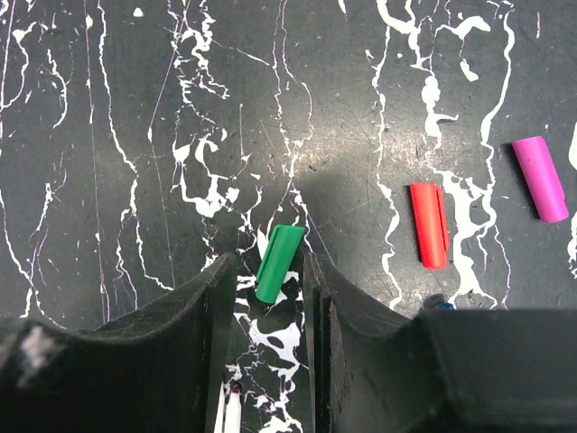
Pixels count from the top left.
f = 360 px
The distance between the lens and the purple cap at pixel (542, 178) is 6 in.
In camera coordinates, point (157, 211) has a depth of 7 in.
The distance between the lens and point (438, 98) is 7 in.
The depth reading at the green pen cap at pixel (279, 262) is 7 in.
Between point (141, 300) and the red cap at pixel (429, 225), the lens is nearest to the red cap at pixel (429, 225).
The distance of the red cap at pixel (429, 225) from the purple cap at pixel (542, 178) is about 2 in.
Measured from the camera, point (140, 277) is 8 in away.
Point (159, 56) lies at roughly 7 in from the camera.
